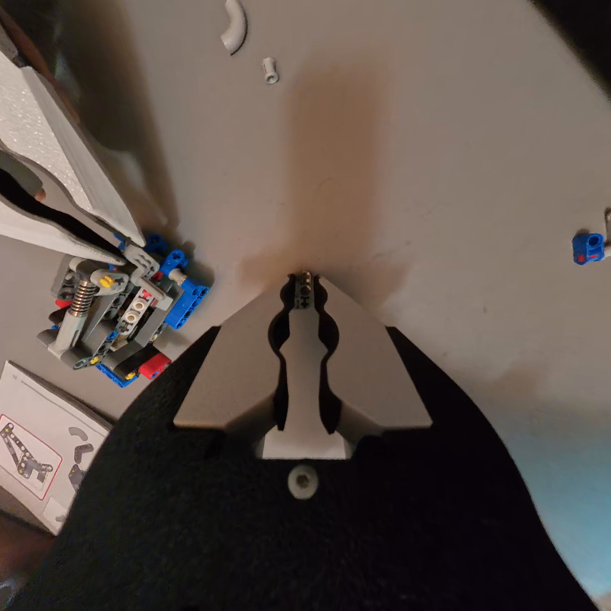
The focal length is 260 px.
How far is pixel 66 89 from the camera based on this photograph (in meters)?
0.14

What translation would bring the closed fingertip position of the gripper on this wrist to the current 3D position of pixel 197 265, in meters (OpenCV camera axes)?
(-0.067, -0.010, 0.006)

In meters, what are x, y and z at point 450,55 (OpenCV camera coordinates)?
(0.071, -0.123, 0.126)

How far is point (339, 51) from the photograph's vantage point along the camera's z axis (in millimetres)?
130

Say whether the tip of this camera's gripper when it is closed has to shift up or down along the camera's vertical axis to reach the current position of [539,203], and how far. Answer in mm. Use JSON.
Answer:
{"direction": "up", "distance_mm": 39}

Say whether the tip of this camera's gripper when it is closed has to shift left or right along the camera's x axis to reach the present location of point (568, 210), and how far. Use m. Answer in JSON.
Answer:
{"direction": "right", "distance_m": 0.138}

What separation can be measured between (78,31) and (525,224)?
0.861 feet

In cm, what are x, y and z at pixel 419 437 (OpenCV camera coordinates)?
(2.7, 3.2, 6.2)

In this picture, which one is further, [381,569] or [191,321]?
[191,321]

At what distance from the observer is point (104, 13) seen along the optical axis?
135 mm

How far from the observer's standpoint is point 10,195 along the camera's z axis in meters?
0.10

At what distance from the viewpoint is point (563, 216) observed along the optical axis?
0.444 ft

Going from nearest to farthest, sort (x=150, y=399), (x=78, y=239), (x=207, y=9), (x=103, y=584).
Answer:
(x=103, y=584) → (x=150, y=399) → (x=78, y=239) → (x=207, y=9)

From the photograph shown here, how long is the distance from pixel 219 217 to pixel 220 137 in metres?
0.04

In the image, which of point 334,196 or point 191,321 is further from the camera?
point 191,321

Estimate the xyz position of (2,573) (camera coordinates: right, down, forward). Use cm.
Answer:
(-21.7, 19.2, 18.3)

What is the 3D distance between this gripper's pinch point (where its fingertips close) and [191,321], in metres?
0.08

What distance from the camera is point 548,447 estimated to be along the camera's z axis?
0.16 m

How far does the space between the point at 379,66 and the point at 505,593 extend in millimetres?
188

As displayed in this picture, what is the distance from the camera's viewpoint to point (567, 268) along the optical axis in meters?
0.14

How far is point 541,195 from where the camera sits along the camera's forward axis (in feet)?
0.44

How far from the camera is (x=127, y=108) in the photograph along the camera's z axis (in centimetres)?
14.4

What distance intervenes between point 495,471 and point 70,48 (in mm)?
259

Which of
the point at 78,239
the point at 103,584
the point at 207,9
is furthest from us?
the point at 207,9

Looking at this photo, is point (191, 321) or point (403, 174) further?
point (191, 321)

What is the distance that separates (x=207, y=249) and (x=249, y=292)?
0.04 metres

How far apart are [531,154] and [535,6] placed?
63 millimetres
